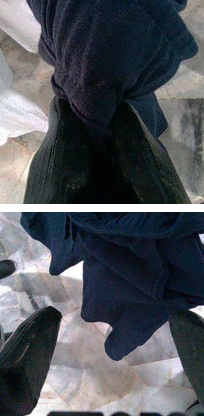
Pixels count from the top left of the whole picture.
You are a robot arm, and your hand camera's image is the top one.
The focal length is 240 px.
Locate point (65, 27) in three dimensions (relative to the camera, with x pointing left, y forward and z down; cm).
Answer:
(1.1, 7.0, -2.2)

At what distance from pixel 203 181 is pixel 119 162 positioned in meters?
0.669

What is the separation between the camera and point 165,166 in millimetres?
63

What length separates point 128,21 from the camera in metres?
0.065

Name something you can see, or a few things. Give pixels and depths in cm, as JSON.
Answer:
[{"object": "bunched navy cloth", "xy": [109, 60], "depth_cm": 6.5}]

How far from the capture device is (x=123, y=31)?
0.065 m

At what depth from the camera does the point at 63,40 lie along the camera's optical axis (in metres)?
0.072

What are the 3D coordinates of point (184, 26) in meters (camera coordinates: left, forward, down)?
(-0.025, 0.074, -0.023)

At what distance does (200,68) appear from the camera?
73.3 cm

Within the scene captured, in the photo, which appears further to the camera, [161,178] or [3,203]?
[3,203]

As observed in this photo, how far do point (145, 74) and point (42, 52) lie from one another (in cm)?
4.6

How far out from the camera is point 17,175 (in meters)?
0.764

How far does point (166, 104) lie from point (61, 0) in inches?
26.97

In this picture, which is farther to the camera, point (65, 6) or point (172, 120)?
point (172, 120)

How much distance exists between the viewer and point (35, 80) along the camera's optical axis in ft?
2.732

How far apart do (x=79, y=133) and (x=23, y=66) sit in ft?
2.815

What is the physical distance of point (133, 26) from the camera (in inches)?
2.59
